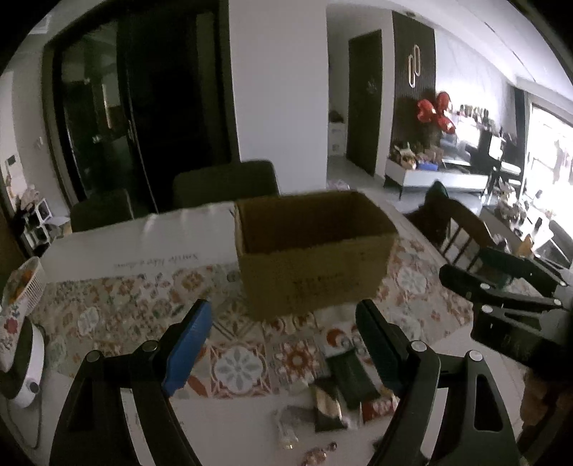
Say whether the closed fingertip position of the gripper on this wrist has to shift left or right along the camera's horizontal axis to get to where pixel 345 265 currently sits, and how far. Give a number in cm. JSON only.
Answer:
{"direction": "right", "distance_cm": 8.6}

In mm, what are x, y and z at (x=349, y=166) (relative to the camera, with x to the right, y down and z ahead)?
(998, -1177, 3097)

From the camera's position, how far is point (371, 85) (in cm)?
218.3

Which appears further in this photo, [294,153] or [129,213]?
[294,153]

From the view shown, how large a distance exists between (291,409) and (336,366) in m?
0.089

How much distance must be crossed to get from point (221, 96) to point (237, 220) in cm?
123.0

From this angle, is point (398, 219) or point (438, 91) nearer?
point (398, 219)

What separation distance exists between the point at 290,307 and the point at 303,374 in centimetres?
11.1

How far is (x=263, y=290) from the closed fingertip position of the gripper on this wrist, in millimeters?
179

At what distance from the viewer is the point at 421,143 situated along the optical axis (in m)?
2.115

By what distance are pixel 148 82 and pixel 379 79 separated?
2.503 meters

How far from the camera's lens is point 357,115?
2.714m

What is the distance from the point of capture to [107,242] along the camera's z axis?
55.8 centimetres

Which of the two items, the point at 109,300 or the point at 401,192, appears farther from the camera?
the point at 401,192

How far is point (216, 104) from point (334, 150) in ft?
8.575

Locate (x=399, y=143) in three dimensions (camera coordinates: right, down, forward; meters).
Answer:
(1.367, -1.189, 2.163)

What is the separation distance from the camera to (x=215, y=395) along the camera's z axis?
0.249 metres

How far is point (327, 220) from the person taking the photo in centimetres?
41.9

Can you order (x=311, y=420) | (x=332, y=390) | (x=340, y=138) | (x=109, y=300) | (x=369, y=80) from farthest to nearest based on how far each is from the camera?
(x=340, y=138)
(x=369, y=80)
(x=109, y=300)
(x=332, y=390)
(x=311, y=420)

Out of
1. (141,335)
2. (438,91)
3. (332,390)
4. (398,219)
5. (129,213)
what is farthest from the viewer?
(438,91)

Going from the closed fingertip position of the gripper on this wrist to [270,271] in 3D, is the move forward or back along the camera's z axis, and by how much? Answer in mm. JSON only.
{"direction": "forward", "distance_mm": 150}

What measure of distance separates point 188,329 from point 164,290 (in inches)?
15.32

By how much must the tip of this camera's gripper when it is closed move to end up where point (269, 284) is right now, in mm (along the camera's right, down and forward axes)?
(-20, 20, 166)

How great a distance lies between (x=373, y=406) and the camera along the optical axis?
0.211m

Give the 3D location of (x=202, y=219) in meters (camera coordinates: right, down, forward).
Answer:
(-0.240, -0.072, 0.621)

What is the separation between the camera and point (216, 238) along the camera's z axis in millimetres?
542

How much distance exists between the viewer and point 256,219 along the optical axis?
390 mm
